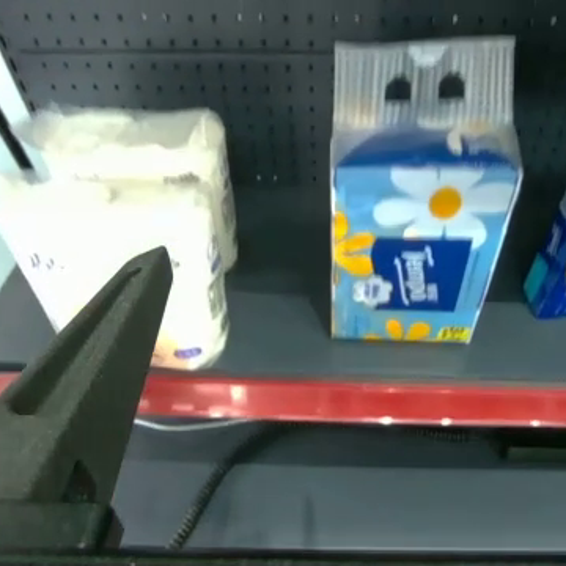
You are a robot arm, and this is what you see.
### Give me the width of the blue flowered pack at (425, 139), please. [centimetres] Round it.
13 cm

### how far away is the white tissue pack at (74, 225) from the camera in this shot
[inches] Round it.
15 in

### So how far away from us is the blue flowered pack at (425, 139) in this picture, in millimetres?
374 mm

